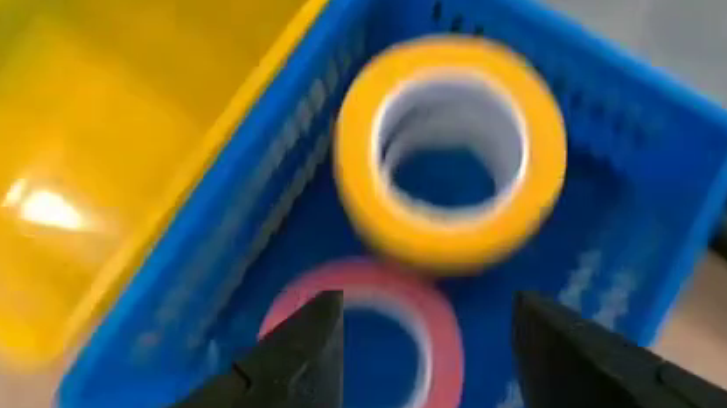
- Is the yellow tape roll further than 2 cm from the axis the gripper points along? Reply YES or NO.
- YES.
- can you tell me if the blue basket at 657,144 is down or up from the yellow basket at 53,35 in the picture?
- Down.
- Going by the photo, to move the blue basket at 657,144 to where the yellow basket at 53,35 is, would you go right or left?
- Left.
